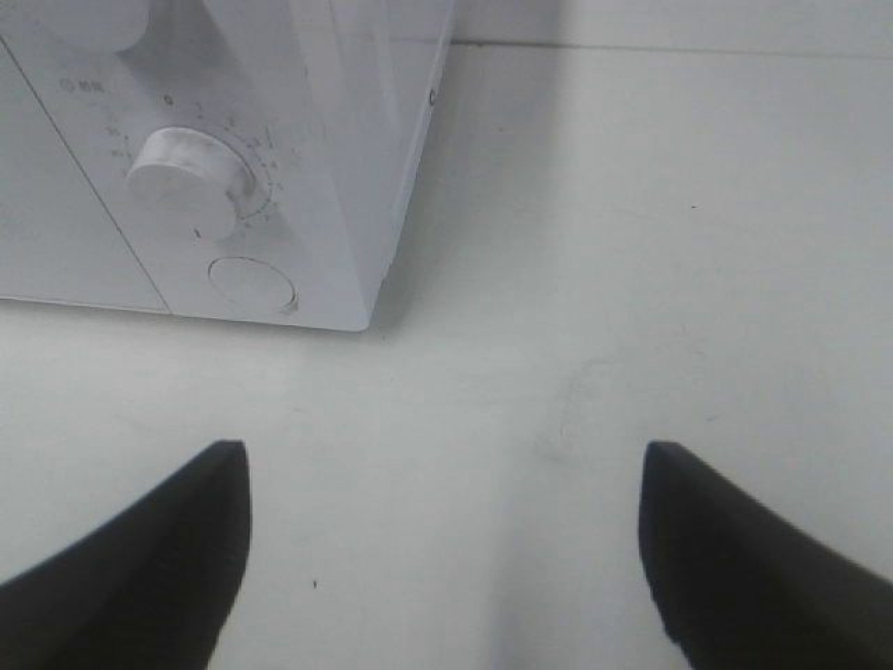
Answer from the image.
Based on this wrist cam shot, is the round button near (x=187, y=177) left of where the TCP is now? Yes or no? Yes.
How far does the hand need to go straight ahead to be even with the round button near (x=187, y=177)? For the fingertips to be even with the round button near (x=187, y=177), the arm must advance 12.1 cm.
Which one, up or down in the camera frame, makes the tool point straight at the round button near (x=187, y=177)? The gripper, to aim squarely at the round button near (x=187, y=177), must move in the image up.
